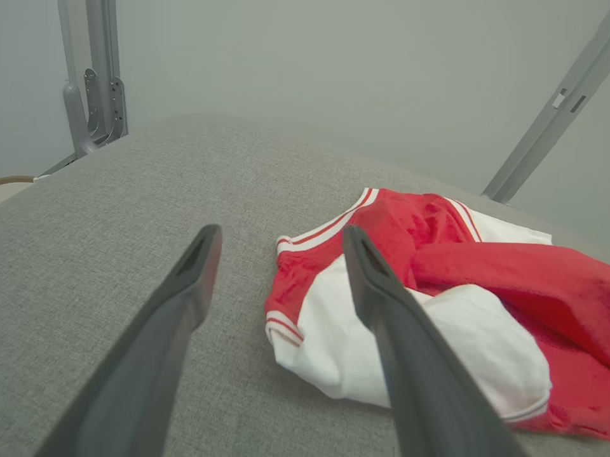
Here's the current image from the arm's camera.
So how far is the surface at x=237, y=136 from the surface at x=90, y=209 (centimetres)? 19.8 centimeters
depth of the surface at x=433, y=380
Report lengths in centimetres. 6.5 centimeters
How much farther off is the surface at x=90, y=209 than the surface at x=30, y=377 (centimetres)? 8.8 centimeters
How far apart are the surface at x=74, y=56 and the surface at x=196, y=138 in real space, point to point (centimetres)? 49.8 centimeters
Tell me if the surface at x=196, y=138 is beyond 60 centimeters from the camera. No
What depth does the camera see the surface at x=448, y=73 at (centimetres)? 62.2 centimeters
